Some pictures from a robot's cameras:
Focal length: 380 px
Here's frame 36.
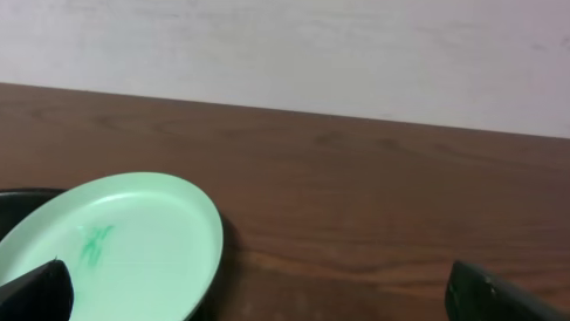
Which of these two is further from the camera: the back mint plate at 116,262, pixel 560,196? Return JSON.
{"estimate": "pixel 560,196"}

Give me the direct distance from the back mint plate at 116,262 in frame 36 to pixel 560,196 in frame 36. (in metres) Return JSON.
{"estimate_m": 0.476}

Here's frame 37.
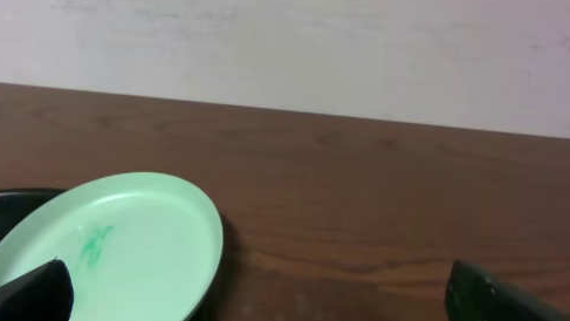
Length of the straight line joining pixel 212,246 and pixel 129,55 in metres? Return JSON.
{"estimate_m": 0.429}

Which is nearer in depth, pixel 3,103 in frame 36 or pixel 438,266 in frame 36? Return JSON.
{"estimate": "pixel 438,266 in frame 36"}

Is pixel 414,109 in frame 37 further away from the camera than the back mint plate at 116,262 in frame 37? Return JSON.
{"estimate": true}

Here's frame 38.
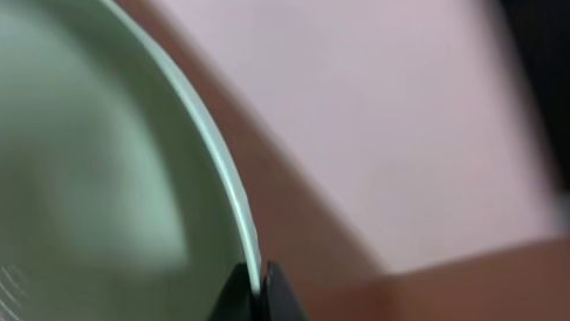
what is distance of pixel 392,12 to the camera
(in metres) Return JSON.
{"estimate_m": 0.510}

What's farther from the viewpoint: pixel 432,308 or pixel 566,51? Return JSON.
{"estimate": "pixel 432,308"}

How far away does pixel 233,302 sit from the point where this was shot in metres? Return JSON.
{"estimate_m": 0.071}

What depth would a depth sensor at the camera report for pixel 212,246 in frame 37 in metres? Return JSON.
{"estimate_m": 0.286}

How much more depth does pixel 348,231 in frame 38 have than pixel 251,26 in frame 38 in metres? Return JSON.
{"estimate_m": 0.303}

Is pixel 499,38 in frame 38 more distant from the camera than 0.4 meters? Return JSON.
{"estimate": true}

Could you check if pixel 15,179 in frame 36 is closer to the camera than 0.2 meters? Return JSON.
{"estimate": false}

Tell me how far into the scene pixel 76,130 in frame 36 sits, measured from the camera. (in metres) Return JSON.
{"estimate_m": 0.506}

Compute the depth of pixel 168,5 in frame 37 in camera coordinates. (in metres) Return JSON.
{"estimate_m": 0.542}

